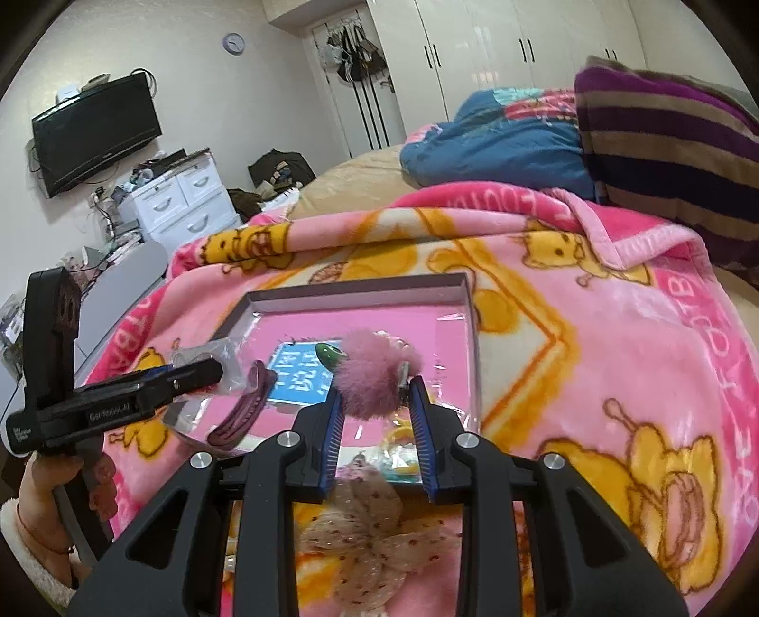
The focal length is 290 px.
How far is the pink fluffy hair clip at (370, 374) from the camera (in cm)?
11.8
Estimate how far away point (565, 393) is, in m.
0.206
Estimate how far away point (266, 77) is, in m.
1.824
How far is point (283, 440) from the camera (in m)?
0.074
